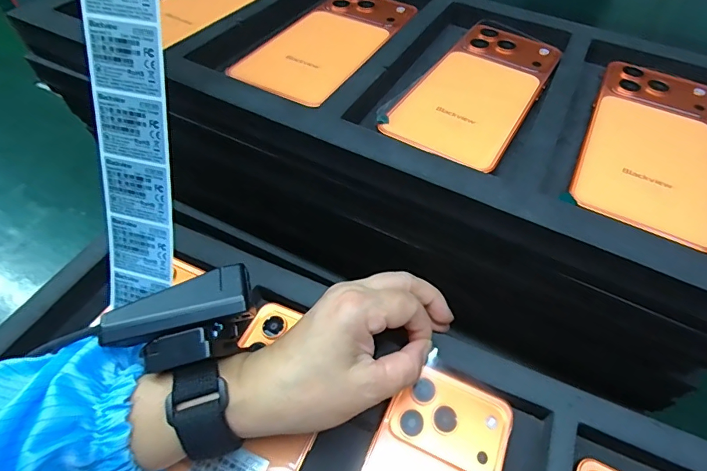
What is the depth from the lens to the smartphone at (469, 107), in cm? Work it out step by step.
Edges: (504, 30), (430, 153)
Physical size parallel to the image plane ≈ 9.9 cm
Size in the image = sqrt((504 - 430)^2 + (153 - 30)^2) = 144 px
Focal length ≈ 420 px
Distance = focal length * physical size / size in the image = 420 * 9.9 / 144 = 28.9 cm
